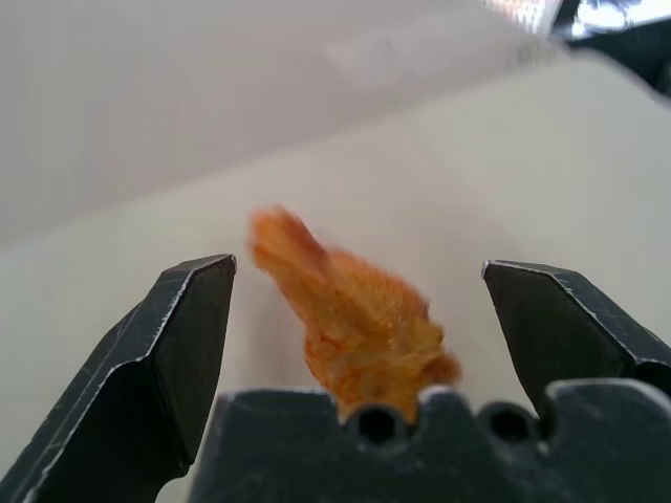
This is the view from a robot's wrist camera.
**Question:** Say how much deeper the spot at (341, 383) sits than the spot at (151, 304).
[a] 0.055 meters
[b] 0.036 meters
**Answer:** b

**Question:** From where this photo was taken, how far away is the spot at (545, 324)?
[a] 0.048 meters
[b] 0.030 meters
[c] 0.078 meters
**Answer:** c

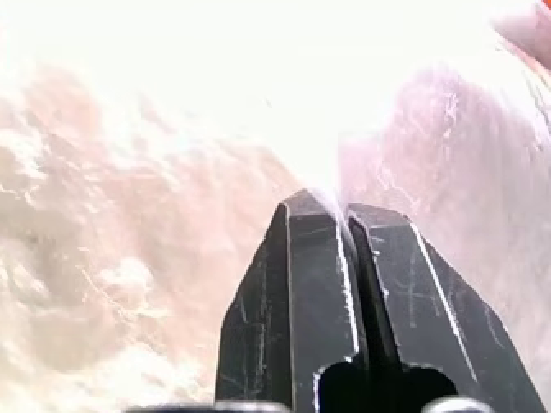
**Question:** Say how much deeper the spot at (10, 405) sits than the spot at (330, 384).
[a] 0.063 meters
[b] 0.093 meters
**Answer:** a

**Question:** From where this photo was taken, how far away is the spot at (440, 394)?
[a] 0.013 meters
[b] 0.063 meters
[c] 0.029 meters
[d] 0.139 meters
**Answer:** b

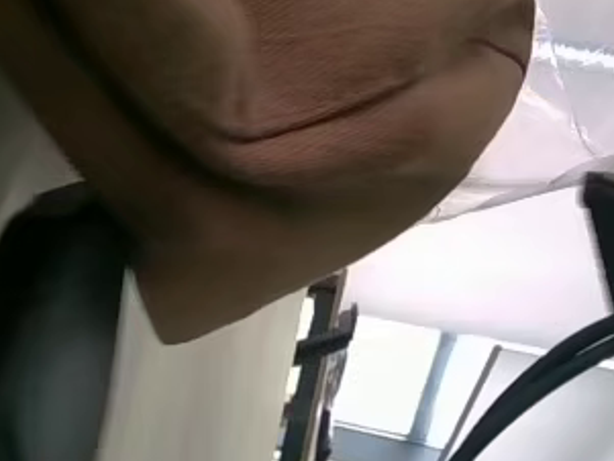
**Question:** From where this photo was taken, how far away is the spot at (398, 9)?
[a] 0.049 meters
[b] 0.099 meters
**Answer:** b

